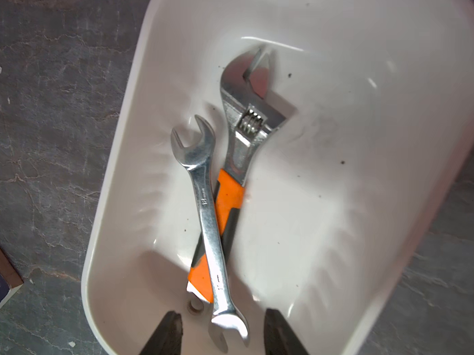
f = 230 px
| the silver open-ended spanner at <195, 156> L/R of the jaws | left |
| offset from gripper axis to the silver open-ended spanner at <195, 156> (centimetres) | 2.0 to the left, 3.6 up |
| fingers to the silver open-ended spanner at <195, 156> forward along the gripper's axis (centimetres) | 10.6 |
